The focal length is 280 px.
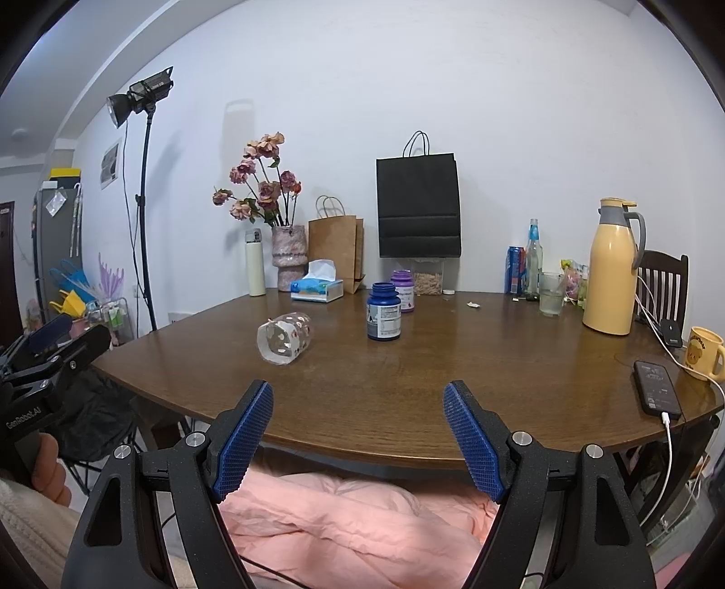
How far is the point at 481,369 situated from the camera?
37.0 cm

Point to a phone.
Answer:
(657,389)

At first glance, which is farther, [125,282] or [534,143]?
[125,282]

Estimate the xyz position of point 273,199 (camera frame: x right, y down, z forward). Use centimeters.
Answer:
(-27.7, -35.8, 84.0)

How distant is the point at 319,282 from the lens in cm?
80.5

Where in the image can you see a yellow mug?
(704, 353)

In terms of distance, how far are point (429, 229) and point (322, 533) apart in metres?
0.783

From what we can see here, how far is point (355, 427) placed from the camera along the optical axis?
265 millimetres

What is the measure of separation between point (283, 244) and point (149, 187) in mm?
1137

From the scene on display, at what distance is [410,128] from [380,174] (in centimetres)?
25.1

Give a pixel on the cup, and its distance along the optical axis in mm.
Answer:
(285,337), 403 mm

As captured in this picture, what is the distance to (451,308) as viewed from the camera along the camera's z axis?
2.306 ft

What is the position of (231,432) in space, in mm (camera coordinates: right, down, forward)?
(-38, 38, 72)

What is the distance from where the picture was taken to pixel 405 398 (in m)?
0.315

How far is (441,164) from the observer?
2.392 ft

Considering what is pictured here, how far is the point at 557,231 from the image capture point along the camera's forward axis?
784 mm

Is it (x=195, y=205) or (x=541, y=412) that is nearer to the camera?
(x=541, y=412)

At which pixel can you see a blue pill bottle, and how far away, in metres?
(383,312), 0.486 metres

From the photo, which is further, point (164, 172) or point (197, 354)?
point (164, 172)

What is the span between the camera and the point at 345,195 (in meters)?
0.956

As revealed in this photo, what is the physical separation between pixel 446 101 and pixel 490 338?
33.70 inches
